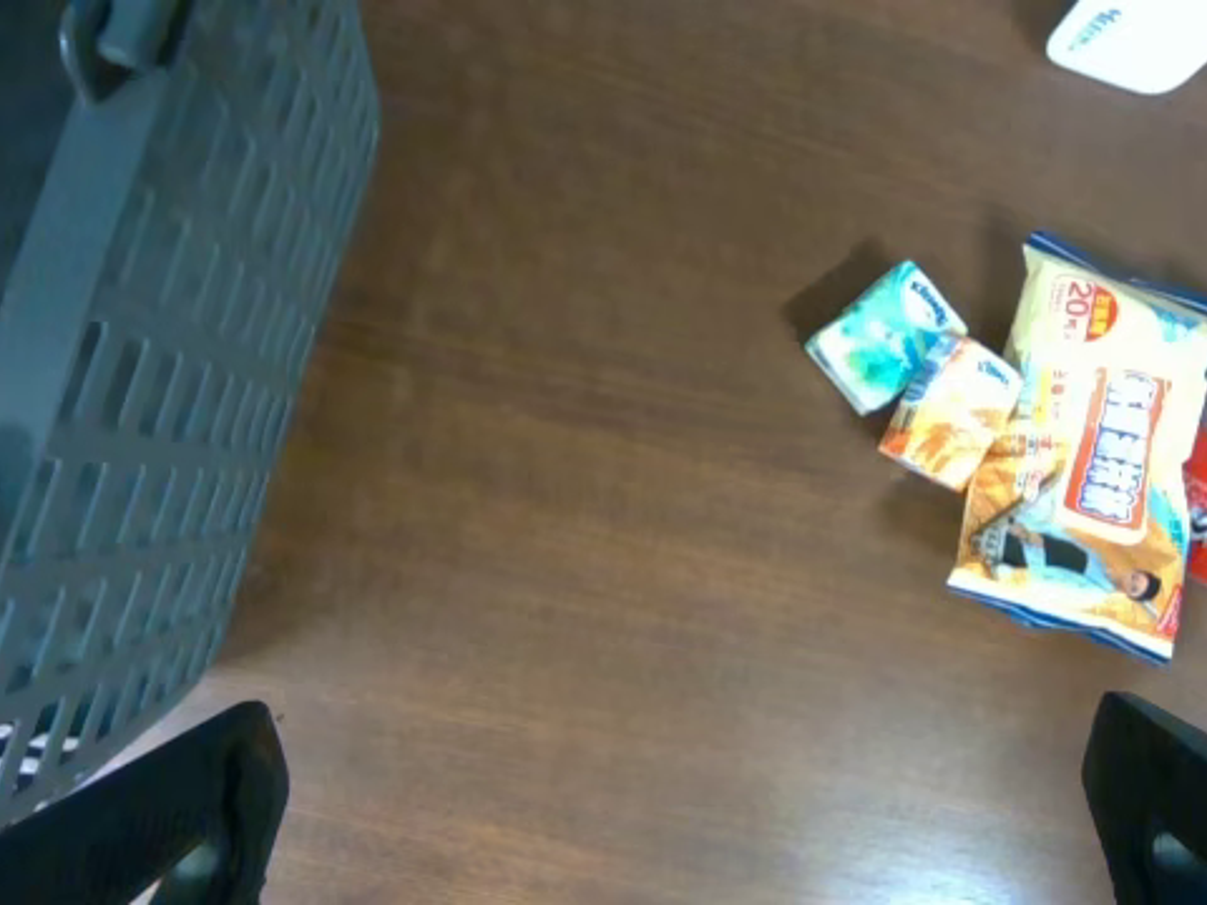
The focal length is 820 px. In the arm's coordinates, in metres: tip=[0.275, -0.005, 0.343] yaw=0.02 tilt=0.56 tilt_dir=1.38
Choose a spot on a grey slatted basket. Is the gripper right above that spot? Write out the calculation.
Grey slatted basket: at (61, 602)
Going straight down, the gripper lands at: (602, 575)
Offset right in the picture ≈ -0.155 m
Offset up in the picture ≈ 0.003 m
Picture right, in the arm's axes = (cos(yaw), sin(yaw)) = (cos(0.02), sin(0.02)) = (1.000, 0.020)
Picture up, in the arm's axes = (-sin(yaw), cos(yaw)) = (-0.020, 1.000)
Move = offset right × picture right + offset up × picture up = -0.155 × (1.000, 0.020) + 0.003 × (-0.020, 1.000) = (-0.155, 0.000) m
New position = tip + move = (0.275, -0.005) + (-0.155, 0.000) = (0.120, -0.005) m
Length of the move = √((-0.155)² + 0.000²) = 0.155 m
Lined up (within 0.02 m)? 0.155 ≥ 0.02, so no
